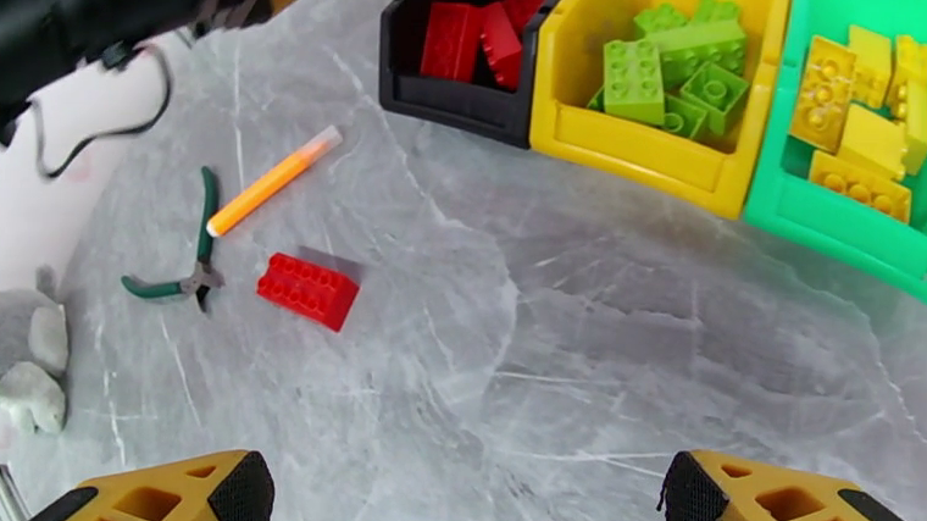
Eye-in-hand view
Tell me: right or left, which direction moves the gripper away from the red lego at (309,289)?
Answer:
Right.
Does a forward move of 30 centimetres take the gripper's fingertips past the red lego at (309,289)?
Answer:
Yes.
